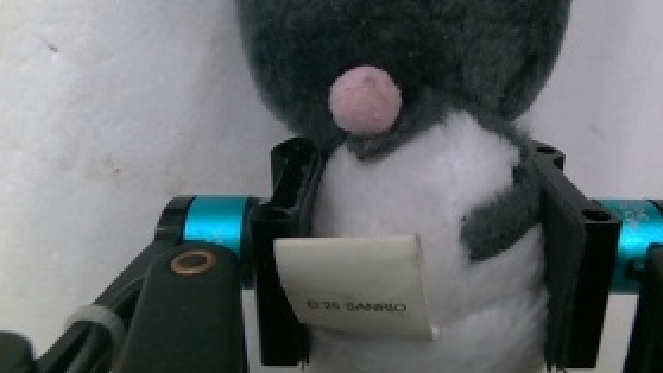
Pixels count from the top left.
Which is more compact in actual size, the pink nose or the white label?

the pink nose

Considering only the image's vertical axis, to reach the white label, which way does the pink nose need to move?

down

